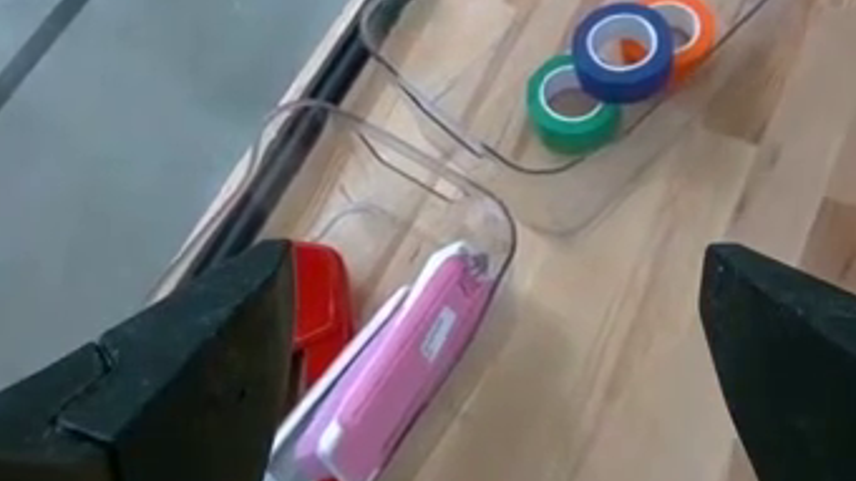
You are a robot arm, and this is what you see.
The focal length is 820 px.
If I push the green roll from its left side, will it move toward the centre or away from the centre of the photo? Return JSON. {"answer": "away from the centre"}
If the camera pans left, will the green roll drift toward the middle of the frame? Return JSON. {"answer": "no"}
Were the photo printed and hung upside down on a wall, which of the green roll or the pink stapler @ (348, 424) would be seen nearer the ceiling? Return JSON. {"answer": "the pink stapler"}
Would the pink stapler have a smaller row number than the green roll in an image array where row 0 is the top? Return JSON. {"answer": "no"}
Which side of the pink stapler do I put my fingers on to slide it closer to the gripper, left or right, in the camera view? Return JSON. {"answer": "left"}
